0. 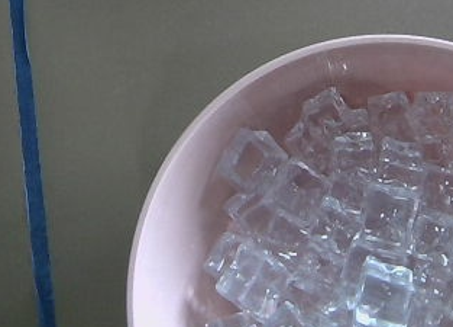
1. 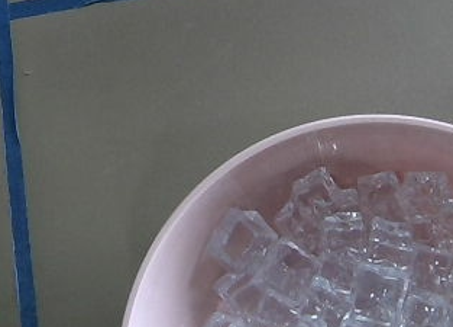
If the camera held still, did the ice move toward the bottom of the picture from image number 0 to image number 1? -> yes
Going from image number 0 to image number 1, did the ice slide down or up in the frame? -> down
